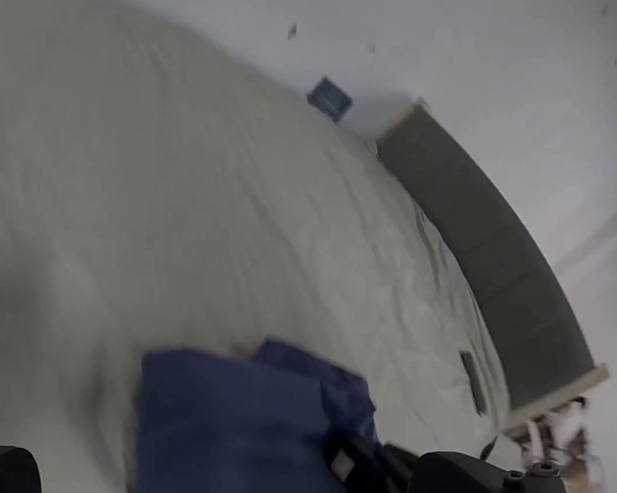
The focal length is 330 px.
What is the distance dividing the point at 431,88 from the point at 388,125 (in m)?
0.29

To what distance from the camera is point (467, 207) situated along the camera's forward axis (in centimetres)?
102.5

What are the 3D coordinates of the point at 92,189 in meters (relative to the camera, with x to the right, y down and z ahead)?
(-0.158, -0.048, 0.210)

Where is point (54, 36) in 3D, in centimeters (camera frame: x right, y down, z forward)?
(-30.9, -30.2, 29.6)

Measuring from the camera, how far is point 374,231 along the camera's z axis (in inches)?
26.23

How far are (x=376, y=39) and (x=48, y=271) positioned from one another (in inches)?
51.10

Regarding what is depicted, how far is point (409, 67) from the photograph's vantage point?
1225mm

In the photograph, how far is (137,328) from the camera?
17.8 cm

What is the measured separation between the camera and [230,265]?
28.2 centimetres

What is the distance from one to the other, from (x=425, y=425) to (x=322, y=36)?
1.16m

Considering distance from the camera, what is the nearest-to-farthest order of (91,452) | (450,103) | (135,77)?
(91,452), (135,77), (450,103)

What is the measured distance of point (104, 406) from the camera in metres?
0.14

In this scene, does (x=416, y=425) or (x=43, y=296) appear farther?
(x=416, y=425)

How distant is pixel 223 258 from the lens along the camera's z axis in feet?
0.91

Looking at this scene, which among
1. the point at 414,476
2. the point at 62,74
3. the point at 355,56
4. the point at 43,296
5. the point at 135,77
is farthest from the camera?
the point at 355,56

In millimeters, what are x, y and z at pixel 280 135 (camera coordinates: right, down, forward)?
(-47, -211, 610)

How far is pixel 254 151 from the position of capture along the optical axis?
469mm

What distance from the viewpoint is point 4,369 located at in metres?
0.10

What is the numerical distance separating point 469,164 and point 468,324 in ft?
1.80

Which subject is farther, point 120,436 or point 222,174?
point 222,174

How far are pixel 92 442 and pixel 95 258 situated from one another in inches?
4.56

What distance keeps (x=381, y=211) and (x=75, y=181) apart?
0.69m

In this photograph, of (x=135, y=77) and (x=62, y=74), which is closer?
(x=62, y=74)
